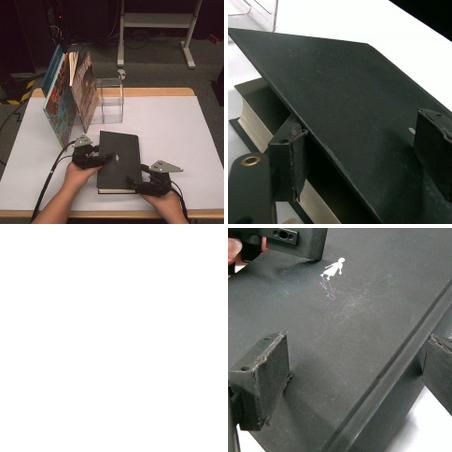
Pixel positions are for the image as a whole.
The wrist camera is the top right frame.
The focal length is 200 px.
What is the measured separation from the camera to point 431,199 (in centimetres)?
8.3

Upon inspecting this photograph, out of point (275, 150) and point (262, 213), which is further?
point (275, 150)

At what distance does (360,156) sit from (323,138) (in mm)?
19

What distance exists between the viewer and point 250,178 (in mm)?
62

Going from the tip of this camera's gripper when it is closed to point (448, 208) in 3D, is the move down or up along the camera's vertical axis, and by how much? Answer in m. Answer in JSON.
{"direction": "down", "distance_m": 0.032}

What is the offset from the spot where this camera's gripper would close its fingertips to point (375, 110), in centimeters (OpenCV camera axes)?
(1.3, -0.9, 3.1)

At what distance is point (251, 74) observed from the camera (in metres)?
0.214

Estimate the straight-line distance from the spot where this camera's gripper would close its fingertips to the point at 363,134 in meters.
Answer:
0.007

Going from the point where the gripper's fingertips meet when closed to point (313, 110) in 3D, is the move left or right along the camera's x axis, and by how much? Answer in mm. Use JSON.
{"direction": "left", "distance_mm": 26}

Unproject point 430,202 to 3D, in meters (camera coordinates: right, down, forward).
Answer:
(0.037, 0.037, 0.082)

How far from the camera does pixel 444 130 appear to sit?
0.081 m

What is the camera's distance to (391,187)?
0.083m

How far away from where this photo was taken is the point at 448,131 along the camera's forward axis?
0.264ft

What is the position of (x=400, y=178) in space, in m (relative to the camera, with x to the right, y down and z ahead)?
(0.026, 0.029, 0.088)

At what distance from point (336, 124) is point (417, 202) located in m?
0.050

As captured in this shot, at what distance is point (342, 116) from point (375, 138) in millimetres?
22

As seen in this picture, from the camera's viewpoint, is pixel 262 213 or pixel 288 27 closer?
pixel 262 213

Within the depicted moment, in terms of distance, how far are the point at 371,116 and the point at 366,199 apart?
67mm

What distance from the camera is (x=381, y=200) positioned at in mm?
77

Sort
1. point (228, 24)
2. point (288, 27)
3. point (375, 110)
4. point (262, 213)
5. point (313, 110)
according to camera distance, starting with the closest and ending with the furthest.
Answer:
1. point (262, 213)
2. point (313, 110)
3. point (375, 110)
4. point (228, 24)
5. point (288, 27)

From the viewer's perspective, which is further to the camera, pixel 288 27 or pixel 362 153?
pixel 288 27

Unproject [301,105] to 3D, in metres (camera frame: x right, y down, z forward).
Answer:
(-0.019, -0.003, 0.101)

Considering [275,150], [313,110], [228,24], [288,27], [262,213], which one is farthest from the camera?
[288,27]

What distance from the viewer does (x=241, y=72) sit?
208 mm

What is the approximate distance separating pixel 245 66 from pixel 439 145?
206 millimetres

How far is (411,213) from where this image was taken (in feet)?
0.251

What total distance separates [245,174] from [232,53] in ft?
0.643
